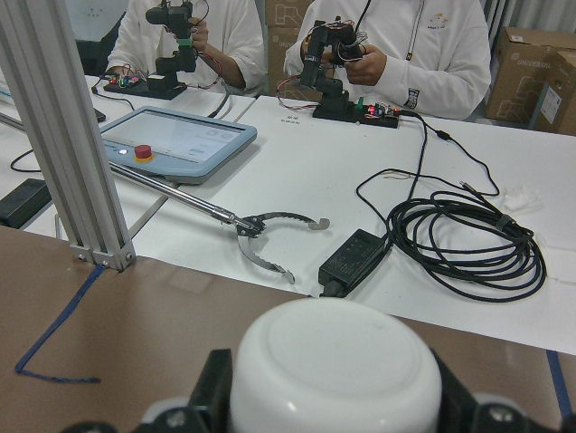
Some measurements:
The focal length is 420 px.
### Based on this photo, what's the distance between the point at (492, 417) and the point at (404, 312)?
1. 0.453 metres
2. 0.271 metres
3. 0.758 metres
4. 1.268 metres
1.

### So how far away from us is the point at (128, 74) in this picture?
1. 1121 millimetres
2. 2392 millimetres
1.

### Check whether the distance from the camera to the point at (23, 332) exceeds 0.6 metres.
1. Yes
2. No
2.

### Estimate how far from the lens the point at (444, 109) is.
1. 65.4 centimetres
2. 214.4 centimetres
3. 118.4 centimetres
3.

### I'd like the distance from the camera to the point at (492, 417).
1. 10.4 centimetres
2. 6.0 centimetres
1.

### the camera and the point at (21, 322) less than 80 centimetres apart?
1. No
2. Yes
2.

